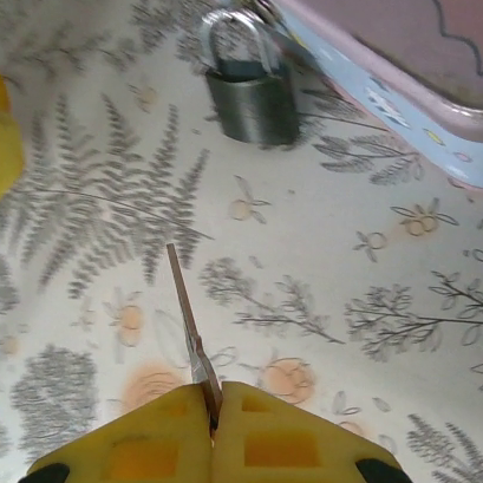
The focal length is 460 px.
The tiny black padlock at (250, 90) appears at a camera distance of 152 millimetres.
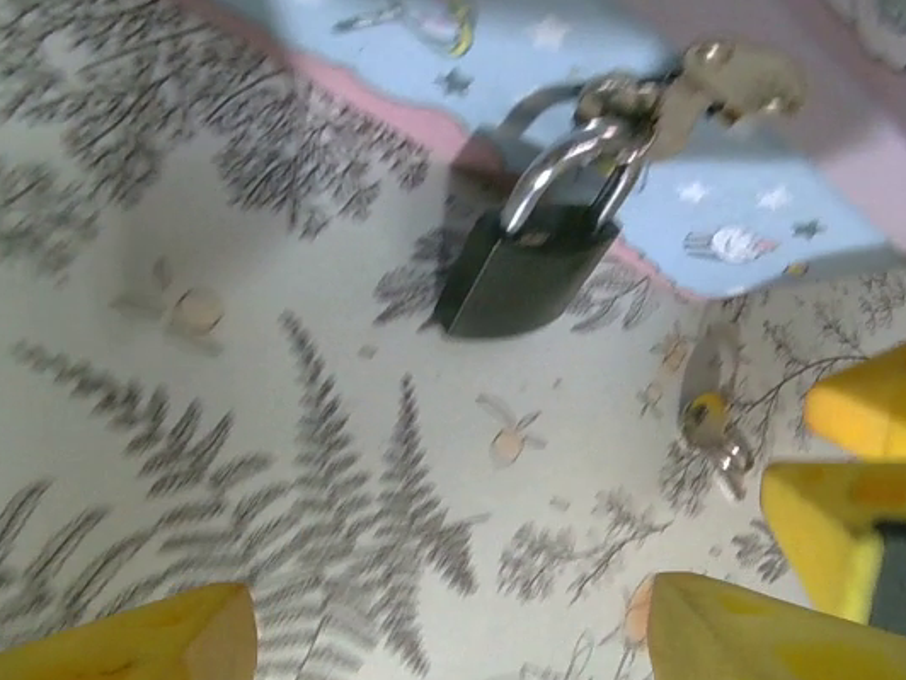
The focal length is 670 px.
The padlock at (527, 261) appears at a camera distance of 122 millimetres.
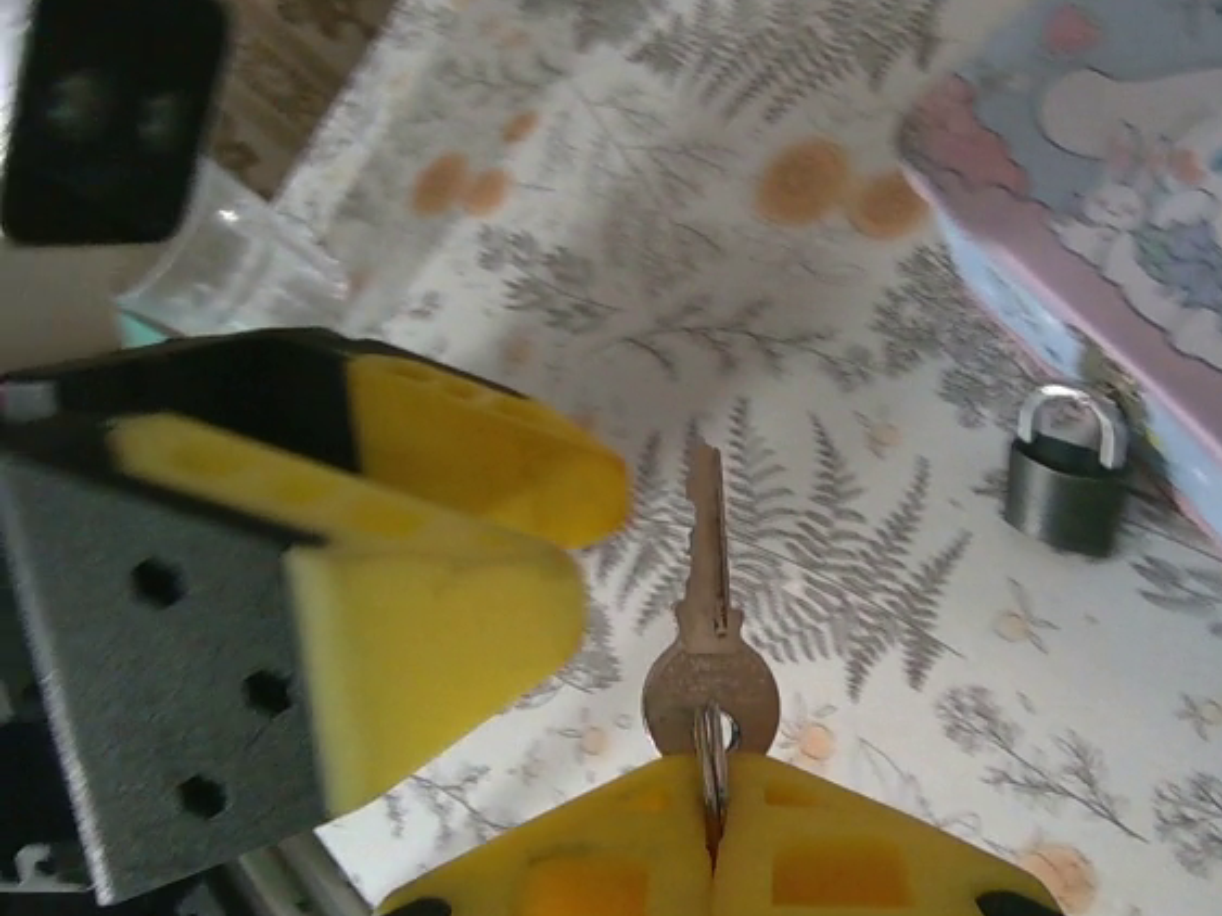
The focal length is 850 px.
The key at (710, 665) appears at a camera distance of 99 millimetres.
